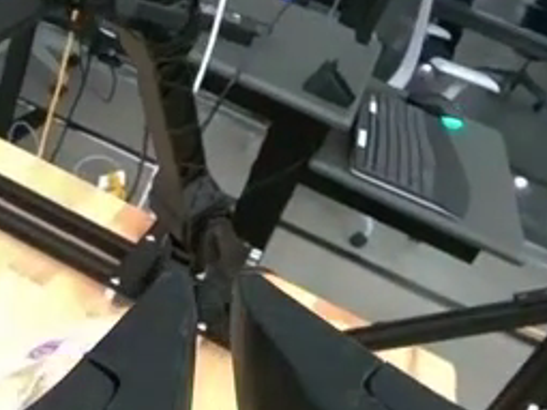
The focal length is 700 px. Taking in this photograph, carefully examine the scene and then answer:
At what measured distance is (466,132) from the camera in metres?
1.567

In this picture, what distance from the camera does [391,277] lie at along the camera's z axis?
2898 mm

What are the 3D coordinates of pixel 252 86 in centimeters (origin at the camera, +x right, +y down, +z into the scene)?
(-3.8, -18.9, 111.7)

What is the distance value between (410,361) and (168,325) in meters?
0.858

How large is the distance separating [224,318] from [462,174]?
69.3cm

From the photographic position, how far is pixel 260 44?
1.204 m

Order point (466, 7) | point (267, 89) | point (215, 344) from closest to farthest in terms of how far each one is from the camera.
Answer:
point (215, 344) → point (267, 89) → point (466, 7)

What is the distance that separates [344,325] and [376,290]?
76.10 inches

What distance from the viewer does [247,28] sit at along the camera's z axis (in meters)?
1.188

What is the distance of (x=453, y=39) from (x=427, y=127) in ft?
7.421

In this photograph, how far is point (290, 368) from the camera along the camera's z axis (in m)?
0.076

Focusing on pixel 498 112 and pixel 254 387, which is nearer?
pixel 254 387

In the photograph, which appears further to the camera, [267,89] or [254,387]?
[267,89]

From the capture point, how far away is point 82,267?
0.780 meters

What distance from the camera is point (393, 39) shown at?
267.2 cm

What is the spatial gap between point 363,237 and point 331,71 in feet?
6.349

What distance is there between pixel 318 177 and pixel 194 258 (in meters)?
0.461

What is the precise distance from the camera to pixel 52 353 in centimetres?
65.4

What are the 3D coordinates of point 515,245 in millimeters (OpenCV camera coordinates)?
(375, 63, 1192)

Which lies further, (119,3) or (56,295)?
(56,295)

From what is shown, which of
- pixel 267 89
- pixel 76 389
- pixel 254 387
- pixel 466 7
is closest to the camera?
pixel 76 389

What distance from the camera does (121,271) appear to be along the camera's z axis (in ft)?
2.541

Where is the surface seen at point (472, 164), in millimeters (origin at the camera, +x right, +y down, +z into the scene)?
(365, -78, 1397)
